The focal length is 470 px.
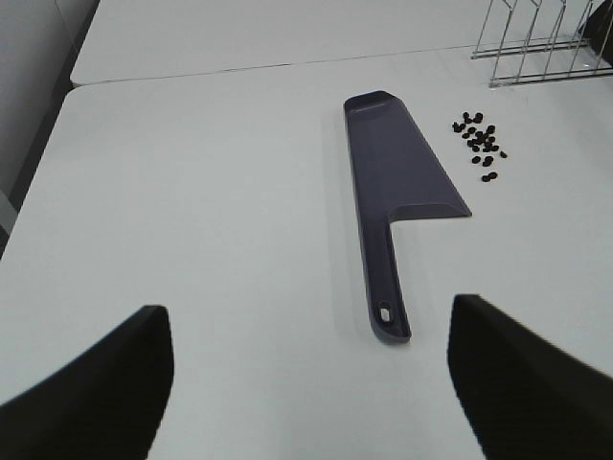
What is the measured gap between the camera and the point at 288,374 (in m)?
0.359

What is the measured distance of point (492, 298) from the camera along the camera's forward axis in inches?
15.56

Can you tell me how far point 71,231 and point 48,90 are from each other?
285 mm

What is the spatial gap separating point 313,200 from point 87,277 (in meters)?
0.220

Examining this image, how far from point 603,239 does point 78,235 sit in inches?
19.19

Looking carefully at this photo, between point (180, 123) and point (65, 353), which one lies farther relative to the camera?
point (180, 123)

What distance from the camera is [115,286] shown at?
0.417m

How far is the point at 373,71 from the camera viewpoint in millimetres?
616

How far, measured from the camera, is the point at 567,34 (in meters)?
0.654

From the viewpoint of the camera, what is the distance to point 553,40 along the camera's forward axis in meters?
0.644

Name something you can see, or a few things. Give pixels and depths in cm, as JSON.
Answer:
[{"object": "dustpan", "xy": [397, 182], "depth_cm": 48.2}, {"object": "rack", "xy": [546, 43], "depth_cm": 64.0}, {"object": "beans", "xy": [479, 144], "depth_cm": 51.7}]

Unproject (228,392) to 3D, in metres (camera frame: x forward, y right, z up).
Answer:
(0.353, -0.057, -0.136)

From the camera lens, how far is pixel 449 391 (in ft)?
1.136

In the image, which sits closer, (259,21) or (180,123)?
(180,123)

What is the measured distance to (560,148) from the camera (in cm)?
50.9

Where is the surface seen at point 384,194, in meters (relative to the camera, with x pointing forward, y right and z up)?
(0.472, 0.080, 0.015)

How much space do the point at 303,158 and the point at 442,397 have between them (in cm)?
27.5

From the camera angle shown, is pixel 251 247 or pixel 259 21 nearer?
pixel 251 247
